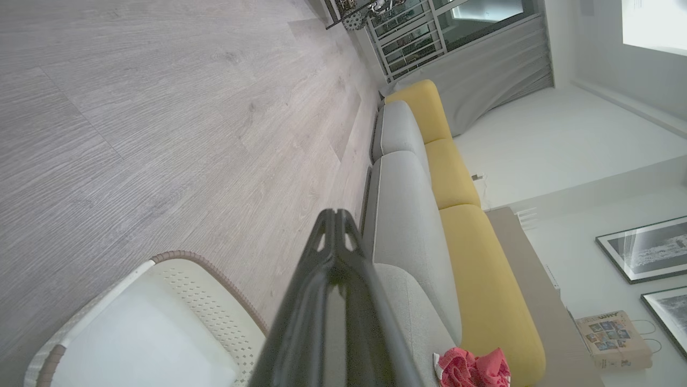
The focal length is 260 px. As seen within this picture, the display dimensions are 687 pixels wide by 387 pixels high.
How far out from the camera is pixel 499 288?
1.357 metres

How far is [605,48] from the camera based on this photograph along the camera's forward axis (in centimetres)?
261.3

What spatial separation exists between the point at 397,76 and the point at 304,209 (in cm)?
321.0

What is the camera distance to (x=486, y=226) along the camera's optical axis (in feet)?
5.791

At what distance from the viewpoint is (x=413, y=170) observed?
1.586 m

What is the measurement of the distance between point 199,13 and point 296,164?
0.563 m

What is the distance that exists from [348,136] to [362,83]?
118.2 cm

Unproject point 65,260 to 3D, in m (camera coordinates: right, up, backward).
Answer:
(-0.393, -0.109, -0.354)

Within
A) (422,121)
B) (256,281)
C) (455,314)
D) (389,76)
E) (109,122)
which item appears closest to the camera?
(109,122)

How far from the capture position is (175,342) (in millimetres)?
402

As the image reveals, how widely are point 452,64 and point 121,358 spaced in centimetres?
378.8

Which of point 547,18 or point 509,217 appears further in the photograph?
point 547,18

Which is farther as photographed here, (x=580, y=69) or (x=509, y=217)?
(x=580, y=69)

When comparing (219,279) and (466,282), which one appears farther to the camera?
(466,282)

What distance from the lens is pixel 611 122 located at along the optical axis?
235.3 cm

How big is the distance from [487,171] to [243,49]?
8.117ft

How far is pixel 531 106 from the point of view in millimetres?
3186

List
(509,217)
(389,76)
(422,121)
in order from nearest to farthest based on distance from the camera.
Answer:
(509,217) → (422,121) → (389,76)

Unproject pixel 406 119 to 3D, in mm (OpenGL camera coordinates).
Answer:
(554, 559, -2244)

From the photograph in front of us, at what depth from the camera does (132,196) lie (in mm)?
466

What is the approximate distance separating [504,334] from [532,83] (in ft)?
10.992

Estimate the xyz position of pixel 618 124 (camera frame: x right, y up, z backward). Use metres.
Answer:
(2.552, 0.552, -2.291)

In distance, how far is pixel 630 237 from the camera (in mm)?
1741
